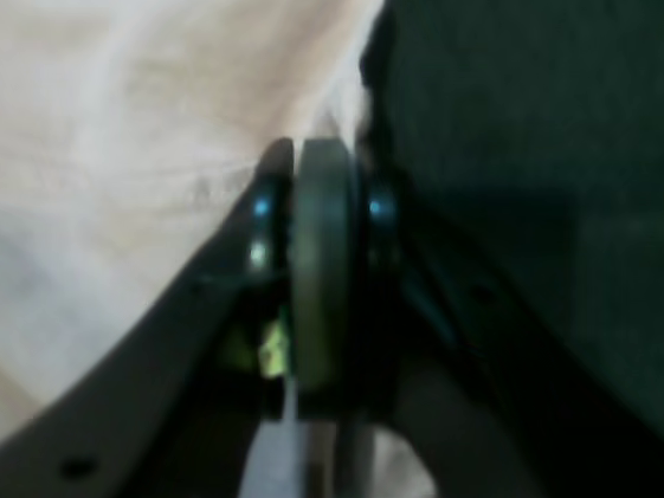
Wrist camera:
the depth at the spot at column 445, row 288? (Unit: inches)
3in.
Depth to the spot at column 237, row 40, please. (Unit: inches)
5in.
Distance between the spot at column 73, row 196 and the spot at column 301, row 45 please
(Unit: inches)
2in.
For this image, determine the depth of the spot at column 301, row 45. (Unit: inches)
5in.
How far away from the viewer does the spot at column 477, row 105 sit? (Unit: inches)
5in.
